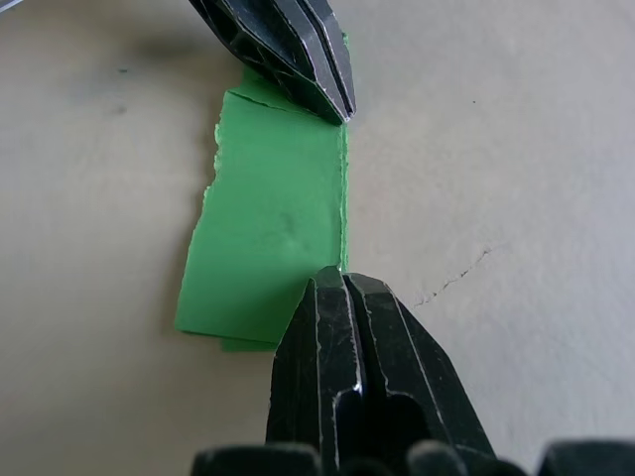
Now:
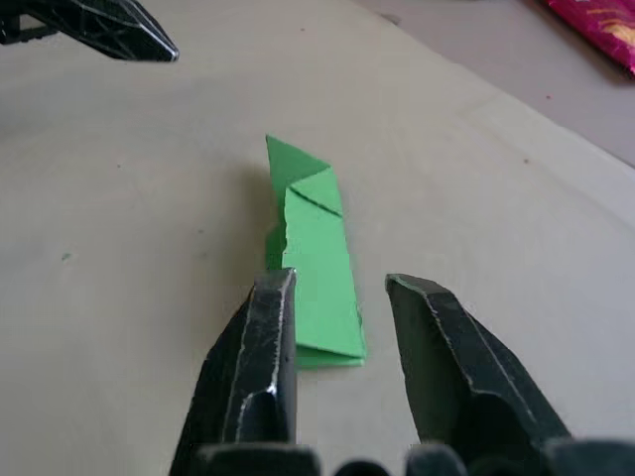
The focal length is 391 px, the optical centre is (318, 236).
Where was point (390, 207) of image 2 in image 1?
[482, 108]
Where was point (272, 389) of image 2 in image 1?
on the gripper
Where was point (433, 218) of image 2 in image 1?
[547, 142]
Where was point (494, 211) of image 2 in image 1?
out of view
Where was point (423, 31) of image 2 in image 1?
out of view
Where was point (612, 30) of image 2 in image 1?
out of view
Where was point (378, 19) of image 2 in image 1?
out of view
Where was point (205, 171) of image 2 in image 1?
out of view
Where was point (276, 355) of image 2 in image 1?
on the gripper
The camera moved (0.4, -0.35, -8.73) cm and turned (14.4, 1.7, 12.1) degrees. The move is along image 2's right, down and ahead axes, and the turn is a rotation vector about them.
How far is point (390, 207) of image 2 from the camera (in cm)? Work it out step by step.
Match in image 1: (482, 108)
Lens distortion: small
With the camera's turn undone = (482, 108) rotated by (-14.4, -1.7, -12.1) degrees = (441, 183)
Parallax in x = 441 - 390 = 51 px
Pixels from centre = 441 - 318 = 123 px
Depth = (focal length · move right - pixels from centre · move ahead) / parallax = (391 · 0.4 - 123 · (-8.73)) / 51 = (156.4 - (-1073.79)) / 51 = 1230.19 / 51 = 24.1 cm
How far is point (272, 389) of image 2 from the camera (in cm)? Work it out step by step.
Match in image 1: it moves with the camera, so can't triangulate
Depth ≈ 5.8 cm
